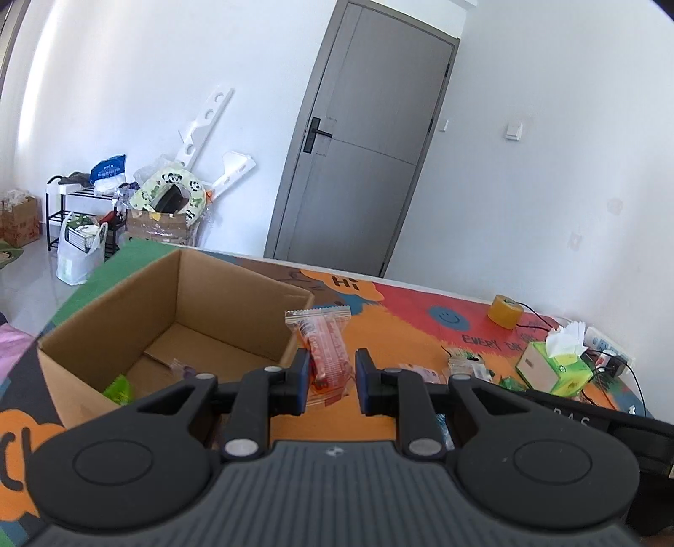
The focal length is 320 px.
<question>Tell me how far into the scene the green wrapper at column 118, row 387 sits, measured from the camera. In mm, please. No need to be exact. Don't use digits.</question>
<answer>one hundred ninety-eight millimetres</answer>
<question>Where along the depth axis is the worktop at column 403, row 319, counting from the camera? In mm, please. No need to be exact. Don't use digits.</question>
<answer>five hundred thirty-three millimetres</answer>
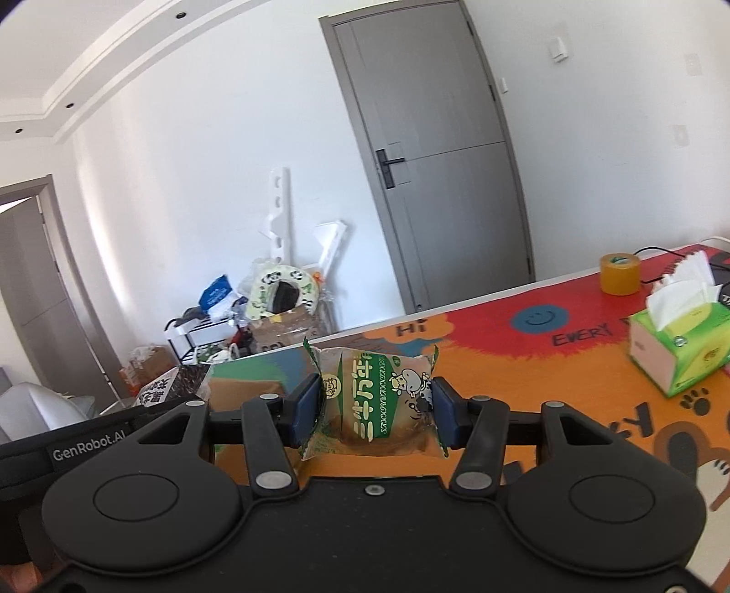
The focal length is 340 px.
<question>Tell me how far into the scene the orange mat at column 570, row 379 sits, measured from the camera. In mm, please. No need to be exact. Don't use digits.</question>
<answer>three hundred forty millimetres</answer>
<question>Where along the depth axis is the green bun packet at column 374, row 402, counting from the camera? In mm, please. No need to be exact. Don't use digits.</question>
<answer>one hundred twenty-one millimetres</answer>
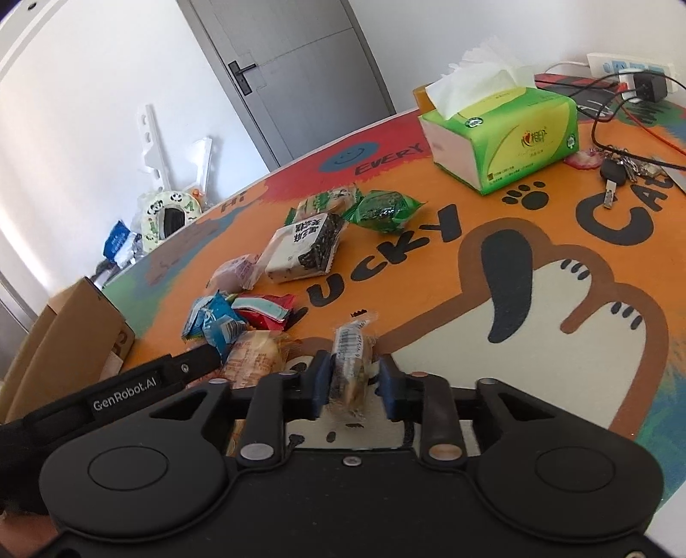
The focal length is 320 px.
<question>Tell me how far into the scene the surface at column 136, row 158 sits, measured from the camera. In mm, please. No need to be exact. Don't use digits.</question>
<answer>one thousand five hundred thirty-two millimetres</answer>
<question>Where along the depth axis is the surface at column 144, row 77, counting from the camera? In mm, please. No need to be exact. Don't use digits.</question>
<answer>one thousand two hundred seventy millimetres</answer>
